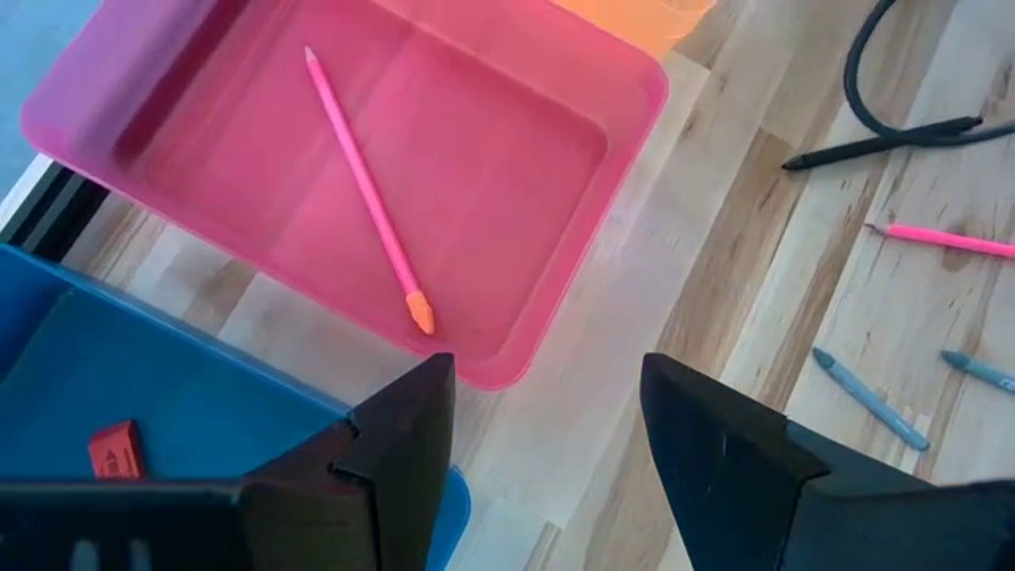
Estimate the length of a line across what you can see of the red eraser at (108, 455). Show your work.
True span ≈ 2.6 cm
Opposite edges: (89, 460), (141, 447)
Span in pixels = √((141 - 89)² + (460 - 447)²) = 54 px
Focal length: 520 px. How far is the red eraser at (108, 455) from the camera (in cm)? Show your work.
Distance from the camera = focal length × true span / span in pixels = 520 × 2.6 / 54 = 25.0 cm
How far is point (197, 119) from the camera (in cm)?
29.8
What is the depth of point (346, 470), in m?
0.059
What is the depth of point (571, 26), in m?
0.271
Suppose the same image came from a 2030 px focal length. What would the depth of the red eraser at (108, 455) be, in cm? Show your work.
Distance from the camera = focal length × true span / span in pixels = 2030 × 2.6 / 54 = 97.7 cm
